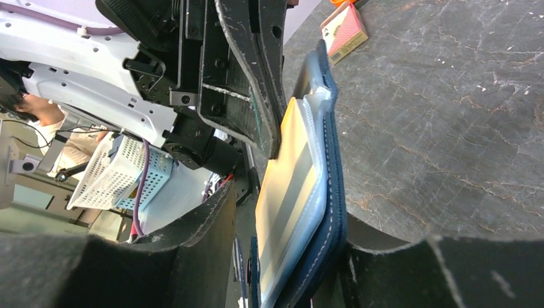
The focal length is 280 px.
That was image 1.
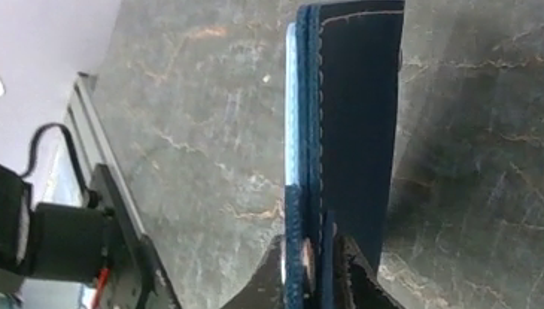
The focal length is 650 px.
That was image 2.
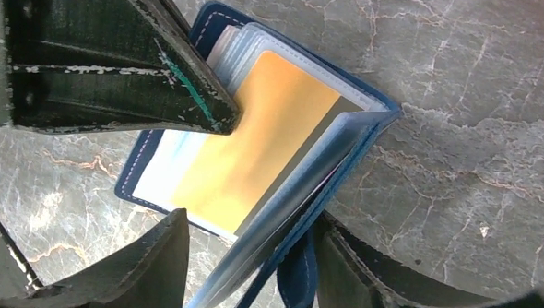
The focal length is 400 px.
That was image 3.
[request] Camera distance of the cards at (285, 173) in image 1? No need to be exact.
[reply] 12 centimetres.
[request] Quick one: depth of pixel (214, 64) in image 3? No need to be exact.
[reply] 15 centimetres.
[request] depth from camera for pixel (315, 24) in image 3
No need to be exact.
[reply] 20 centimetres.
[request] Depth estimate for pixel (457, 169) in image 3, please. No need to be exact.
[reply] 17 centimetres.
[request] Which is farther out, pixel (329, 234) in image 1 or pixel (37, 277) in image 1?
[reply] Pixel (329, 234) in image 1.
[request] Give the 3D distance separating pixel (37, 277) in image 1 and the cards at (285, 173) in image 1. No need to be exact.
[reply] 10 centimetres.
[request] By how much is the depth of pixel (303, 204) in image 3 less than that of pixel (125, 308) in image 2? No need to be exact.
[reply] 34 centimetres.
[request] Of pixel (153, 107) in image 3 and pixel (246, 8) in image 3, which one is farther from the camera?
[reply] Pixel (246, 8) in image 3.
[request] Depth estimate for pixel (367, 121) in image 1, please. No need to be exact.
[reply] 34 centimetres.
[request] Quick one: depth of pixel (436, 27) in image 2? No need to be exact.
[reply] 26 centimetres.
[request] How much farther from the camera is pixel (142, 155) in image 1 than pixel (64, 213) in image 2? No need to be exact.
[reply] 29 centimetres.
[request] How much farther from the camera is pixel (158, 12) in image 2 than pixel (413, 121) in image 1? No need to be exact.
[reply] 29 centimetres.
